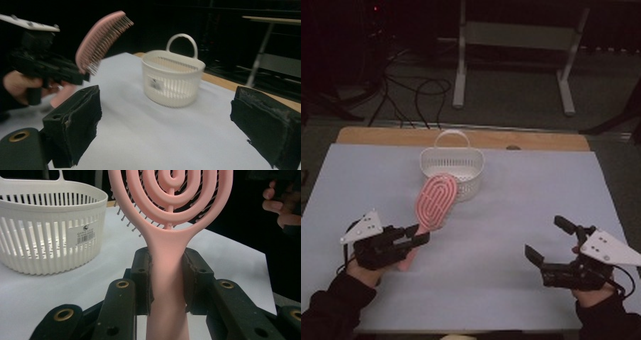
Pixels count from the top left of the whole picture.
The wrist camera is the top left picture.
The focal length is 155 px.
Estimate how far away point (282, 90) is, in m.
1.647
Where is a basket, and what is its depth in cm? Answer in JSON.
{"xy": [174, 83], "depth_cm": 34.1}
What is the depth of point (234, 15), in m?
1.009
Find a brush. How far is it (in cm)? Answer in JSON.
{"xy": [101, 35], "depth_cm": 24.7}
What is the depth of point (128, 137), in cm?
30.3
